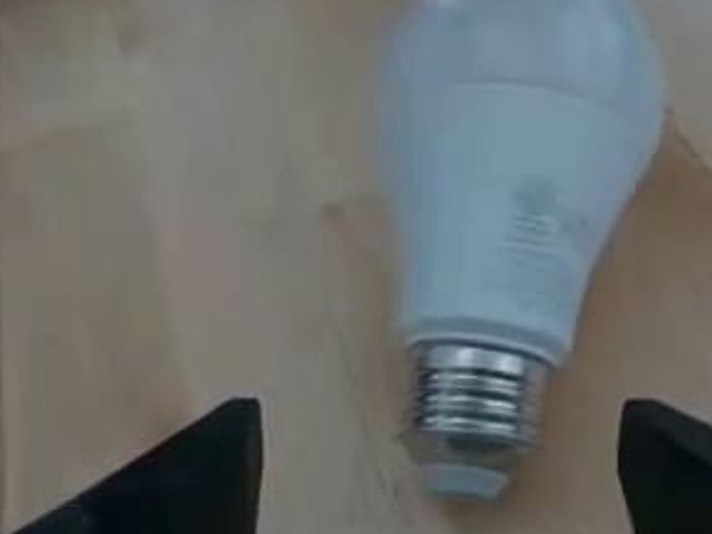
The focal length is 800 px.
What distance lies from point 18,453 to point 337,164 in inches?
4.04

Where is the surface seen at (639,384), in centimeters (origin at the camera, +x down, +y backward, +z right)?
(2.3, -15.4, 5.5)

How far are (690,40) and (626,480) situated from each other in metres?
0.147

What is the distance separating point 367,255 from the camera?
0.188m

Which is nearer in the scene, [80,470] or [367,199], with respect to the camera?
[80,470]

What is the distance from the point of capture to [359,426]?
0.529 ft

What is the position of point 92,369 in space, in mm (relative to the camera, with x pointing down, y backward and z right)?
(24, -185, -61)

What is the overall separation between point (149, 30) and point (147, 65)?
0.019 meters

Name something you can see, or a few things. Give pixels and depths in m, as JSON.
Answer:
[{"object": "lightbulb", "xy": [515, 208], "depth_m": 0.143}]

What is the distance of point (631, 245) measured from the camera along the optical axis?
174 millimetres

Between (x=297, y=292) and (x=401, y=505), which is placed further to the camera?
(x=297, y=292)

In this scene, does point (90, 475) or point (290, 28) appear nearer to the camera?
point (90, 475)

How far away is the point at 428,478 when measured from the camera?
147 millimetres

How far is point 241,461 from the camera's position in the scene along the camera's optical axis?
0.091 metres

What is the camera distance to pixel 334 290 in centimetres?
18.4

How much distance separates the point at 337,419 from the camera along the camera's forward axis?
164mm

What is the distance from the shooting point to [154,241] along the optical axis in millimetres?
206

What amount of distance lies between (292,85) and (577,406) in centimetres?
12.8
